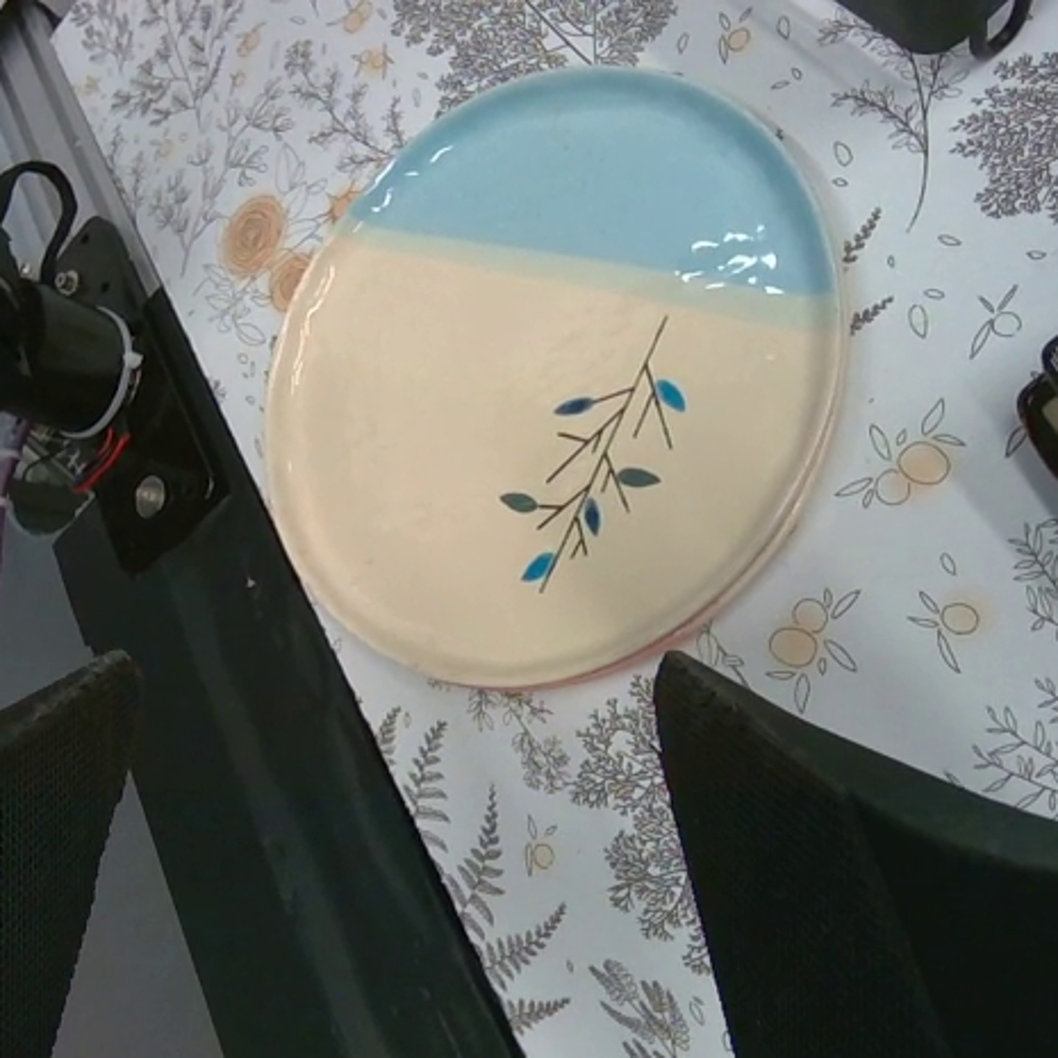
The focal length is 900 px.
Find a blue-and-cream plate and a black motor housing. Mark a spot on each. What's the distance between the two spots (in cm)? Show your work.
Blue-and-cream plate: at (560, 374), depth: about 29.0 cm
Black motor housing: at (14, 342), depth: about 36.1 cm
Difference across the image: about 21.0 cm
Depth difference = 36.1 - 29.0 = 7.1 cm
Total distance = sqrt(difference across the image^2 + depth difference^2) = sqrt(21.0^2 + 7.1^2) = 22.2 cm
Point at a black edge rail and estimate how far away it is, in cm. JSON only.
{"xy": [287, 865], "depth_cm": 34.4}
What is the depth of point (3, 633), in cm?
47.4
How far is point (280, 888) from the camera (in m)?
0.343
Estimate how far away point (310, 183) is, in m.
0.395
